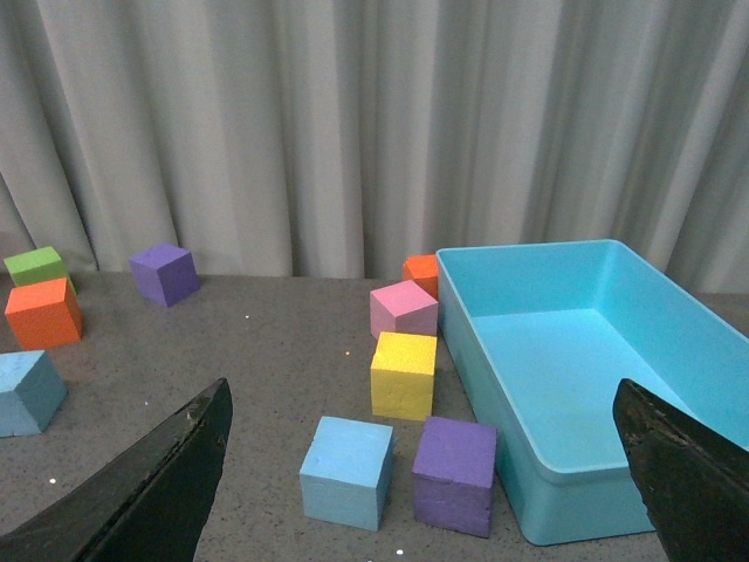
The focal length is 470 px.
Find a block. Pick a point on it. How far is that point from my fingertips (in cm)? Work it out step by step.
Where the fingertips would meet: at (411, 391), depth ~ 10.0 cm
Block: at (346, 468), depth ~ 34.9 cm
Ahead = object depth - fingertip depth = 34.9 - 10.0 = 24.9 cm
Right of the fingertips ~ -2.9 cm
Down from the fingertips ~ 11.4 cm
Straight-line distance = sqrt(ahead**2 + right**2 + down**2) = sqrt(24.9**2 + (-2.9)**2 + 11.4**2) = 27.5 cm
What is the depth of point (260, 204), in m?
0.667
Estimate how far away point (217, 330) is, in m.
0.603
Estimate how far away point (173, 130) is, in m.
0.642
